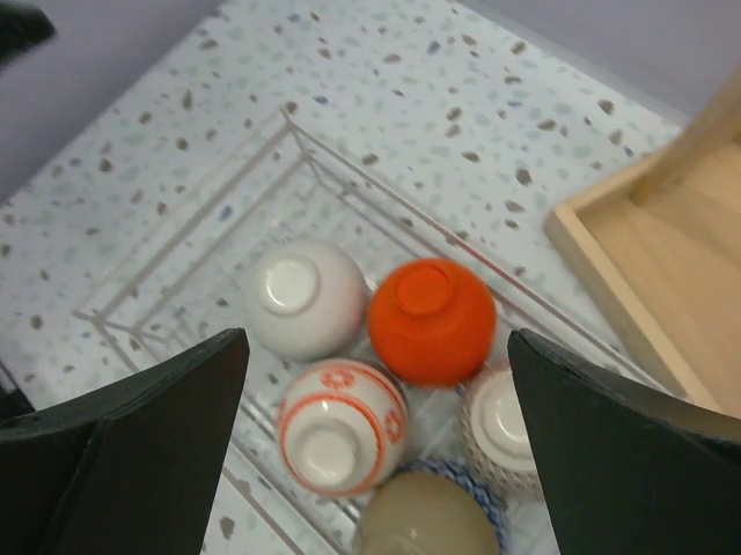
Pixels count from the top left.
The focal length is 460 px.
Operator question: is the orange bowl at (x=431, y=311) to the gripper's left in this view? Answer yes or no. No.
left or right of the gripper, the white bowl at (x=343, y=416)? Left.
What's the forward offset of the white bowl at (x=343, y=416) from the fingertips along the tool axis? 0.057m.
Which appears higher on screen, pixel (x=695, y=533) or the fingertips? The fingertips.
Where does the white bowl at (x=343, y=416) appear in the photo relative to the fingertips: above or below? Below.
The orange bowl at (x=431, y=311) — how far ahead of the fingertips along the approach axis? 0.125m.
